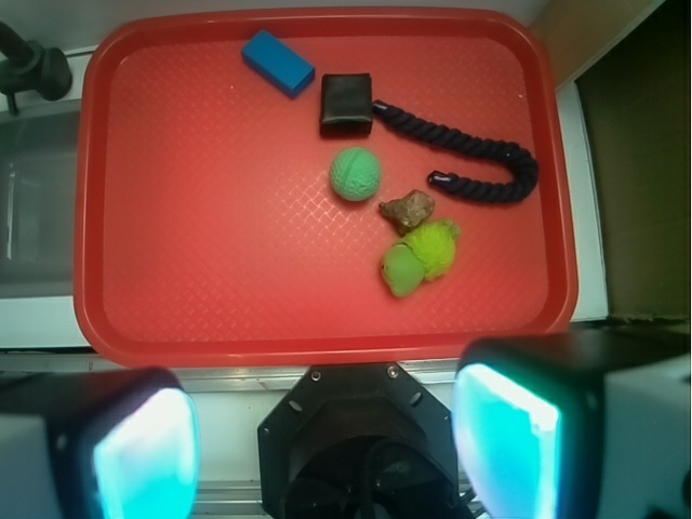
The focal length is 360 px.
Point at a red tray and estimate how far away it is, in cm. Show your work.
Pixel: (217, 315)
Edge pixels: (78, 191), (566, 182)
Size in the image = sqrt((566 - 78)^2 + (191 - 182)^2) = 488 px
Actual size: about 42.1 cm
Depth = focal length * actual size / size in the image = 360 * 42.1 / 488 = 31.1 cm
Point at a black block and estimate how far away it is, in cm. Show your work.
Pixel: (346, 105)
Edge pixels: (346, 75), (346, 136)
Size in the image = 136 - 75 = 61 px
Actual size: about 5.4 cm
Depth = focal length * actual size / size in the image = 360 * 5.4 / 61 = 31.9 cm
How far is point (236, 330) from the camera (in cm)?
29.9
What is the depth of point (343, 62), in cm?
32.3
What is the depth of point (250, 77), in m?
0.320
